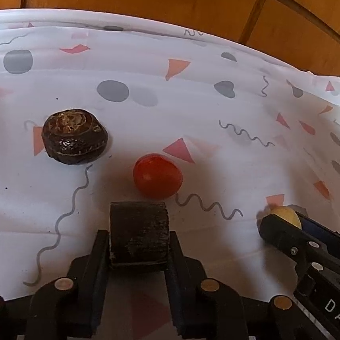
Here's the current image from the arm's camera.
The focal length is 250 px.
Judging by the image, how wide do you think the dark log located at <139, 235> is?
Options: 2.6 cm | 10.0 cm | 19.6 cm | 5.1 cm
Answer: 2.6 cm
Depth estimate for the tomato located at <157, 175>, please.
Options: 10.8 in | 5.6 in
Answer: 5.6 in
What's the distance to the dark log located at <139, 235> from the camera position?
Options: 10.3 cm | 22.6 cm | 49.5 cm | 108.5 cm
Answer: 10.3 cm
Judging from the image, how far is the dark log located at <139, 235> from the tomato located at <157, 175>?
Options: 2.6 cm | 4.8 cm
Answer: 4.8 cm
